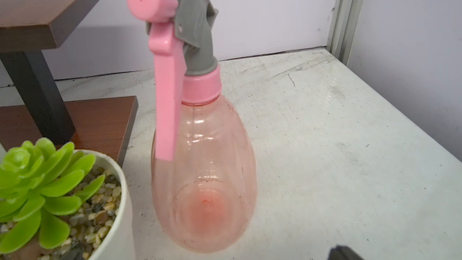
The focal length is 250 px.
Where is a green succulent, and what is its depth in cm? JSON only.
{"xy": [20, 189], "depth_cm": 12.1}
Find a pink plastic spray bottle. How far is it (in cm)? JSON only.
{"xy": [203, 157], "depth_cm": 15.9}
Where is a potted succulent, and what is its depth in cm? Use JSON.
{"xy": [2, 248], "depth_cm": 10.5}
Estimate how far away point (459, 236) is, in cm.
20.6
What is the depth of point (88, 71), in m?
0.445
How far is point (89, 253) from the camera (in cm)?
12.9
